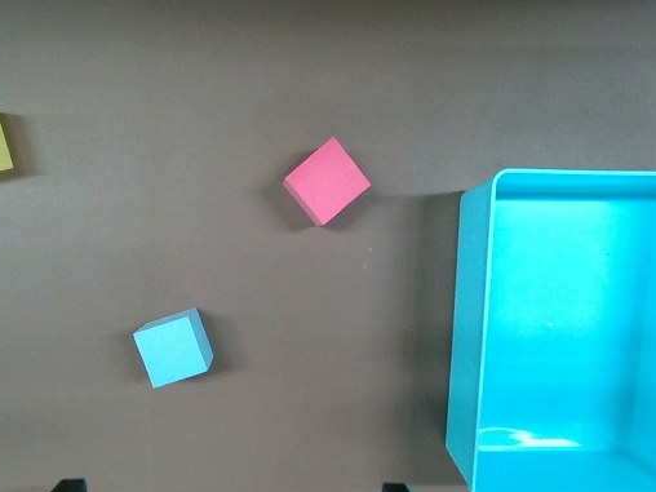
<question>check: width of the table block at pixel [327, 181] < 99 millimetres?
(A) Yes
(B) No</question>
<answer>(A)</answer>
<question>What's the camera's distance to the table block at pixel [327, 181]?
(A) 227 millimetres
(B) 478 millimetres
(C) 1008 millimetres</question>
<answer>(B)</answer>
<question>How wide is the sky-blue block at pixel [172, 342], so I know how far to open the claw?
(A) 105 millimetres
(B) 160 millimetres
(C) 45 millimetres
(D) 69 millimetres</question>
<answer>(D)</answer>
